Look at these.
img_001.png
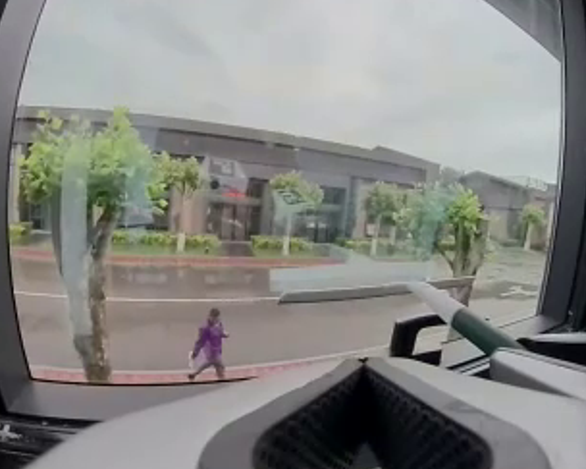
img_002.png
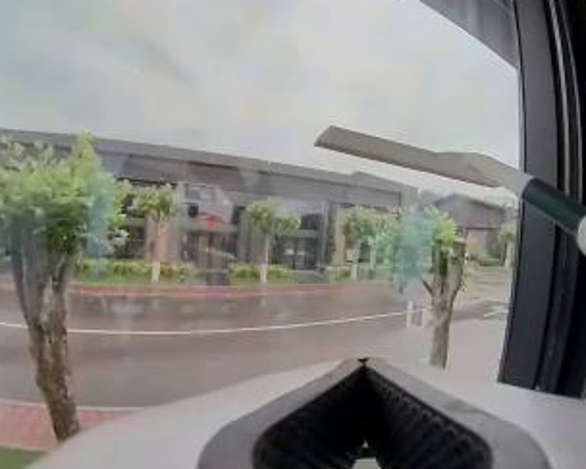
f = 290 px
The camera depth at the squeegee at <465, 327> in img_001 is 187 mm.
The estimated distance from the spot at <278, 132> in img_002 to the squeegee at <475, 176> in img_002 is 176 mm.
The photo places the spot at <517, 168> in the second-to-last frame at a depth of 390 mm.
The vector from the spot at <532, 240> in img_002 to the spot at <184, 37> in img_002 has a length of 471 mm.
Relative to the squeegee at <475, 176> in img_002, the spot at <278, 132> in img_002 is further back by 52 mm.
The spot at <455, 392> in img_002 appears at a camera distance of 70 mm.
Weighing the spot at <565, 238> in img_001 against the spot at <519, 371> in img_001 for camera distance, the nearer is the spot at <519, 371> in img_001.
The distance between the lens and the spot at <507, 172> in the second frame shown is 174 mm.
